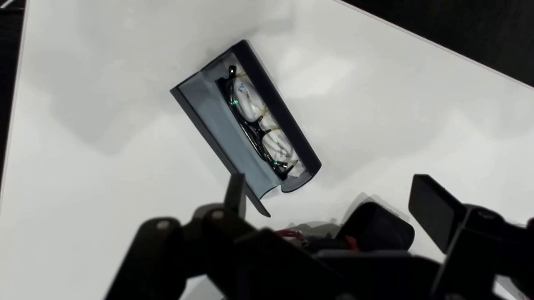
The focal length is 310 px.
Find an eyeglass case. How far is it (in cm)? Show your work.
Position in the image: (197, 94)
Edges: (207, 64), (297, 188)
Apparent size = √((297 − 207)² + (188 − 64)²) = 153 px
Actual size ≈ 16.7 cm
Depth = focal length × actual size ÷ apparent size = 310 × 16.7 ÷ 153 = 33.8 cm
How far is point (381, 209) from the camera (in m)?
0.374
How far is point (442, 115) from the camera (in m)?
0.370
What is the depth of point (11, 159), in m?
0.338
